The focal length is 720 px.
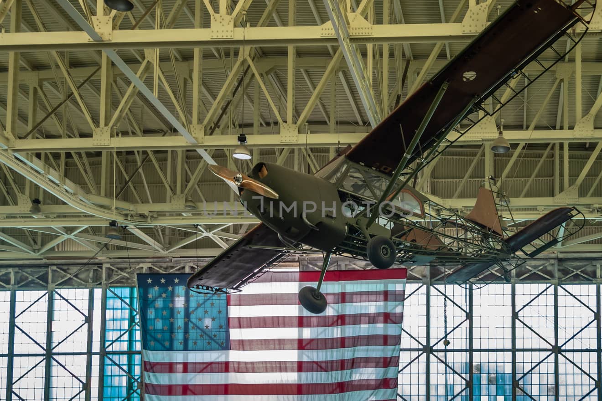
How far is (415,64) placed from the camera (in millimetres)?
20903

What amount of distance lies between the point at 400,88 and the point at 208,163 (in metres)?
5.34

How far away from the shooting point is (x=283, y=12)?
20.1m

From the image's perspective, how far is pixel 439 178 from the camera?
92.6 feet

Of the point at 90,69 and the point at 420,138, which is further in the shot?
the point at 90,69

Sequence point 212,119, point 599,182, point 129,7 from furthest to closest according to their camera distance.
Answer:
point 599,182, point 212,119, point 129,7

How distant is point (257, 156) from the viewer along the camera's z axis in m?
22.1

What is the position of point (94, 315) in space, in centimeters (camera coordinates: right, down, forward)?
(-867, 483, 3035)

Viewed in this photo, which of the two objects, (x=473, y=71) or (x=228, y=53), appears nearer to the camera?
(x=473, y=71)

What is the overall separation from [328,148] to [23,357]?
604 inches

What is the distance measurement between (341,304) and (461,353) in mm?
7044

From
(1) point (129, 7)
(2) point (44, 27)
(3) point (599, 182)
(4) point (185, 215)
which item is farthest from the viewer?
(3) point (599, 182)

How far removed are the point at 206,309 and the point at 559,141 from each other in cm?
1437

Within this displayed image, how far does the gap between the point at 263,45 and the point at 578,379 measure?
22669mm

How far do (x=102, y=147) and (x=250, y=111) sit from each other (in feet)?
37.0

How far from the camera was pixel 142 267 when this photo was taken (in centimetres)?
3010

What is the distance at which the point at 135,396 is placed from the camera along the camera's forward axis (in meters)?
29.7

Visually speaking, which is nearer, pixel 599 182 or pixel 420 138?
pixel 420 138

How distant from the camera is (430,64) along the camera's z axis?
15288mm

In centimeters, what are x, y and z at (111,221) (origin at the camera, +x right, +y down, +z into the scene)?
(-572, 63, 2191)

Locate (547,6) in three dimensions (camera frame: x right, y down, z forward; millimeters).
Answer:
(3154, -2484, 9234)

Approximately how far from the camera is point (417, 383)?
94.3 feet

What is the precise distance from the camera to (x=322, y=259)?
93.9 feet
